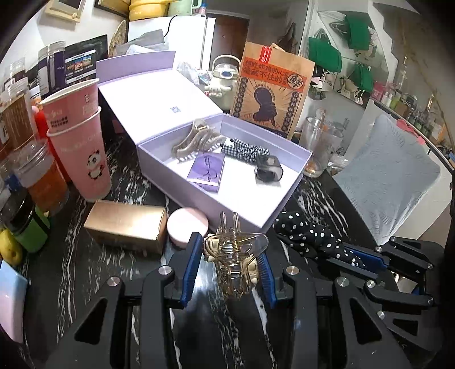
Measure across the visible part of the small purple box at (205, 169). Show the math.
Actual size ~ 5.1 cm
Edge pixels: (191, 167), (222, 173)
Size in the image = sqrt((222 - 191)**2 + (173 - 167)**2) = 32 px
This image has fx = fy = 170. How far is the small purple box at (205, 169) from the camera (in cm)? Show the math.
Depth = focal length * actual size / size in the image = 170 * 5.1 / 32 = 27.1 cm
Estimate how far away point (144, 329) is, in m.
0.042
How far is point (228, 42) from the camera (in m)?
2.685
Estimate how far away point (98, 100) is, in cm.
27.2
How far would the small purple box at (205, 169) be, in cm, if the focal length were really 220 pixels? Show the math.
Depth = focal length * actual size / size in the image = 220 * 5.1 / 32 = 35.1 cm
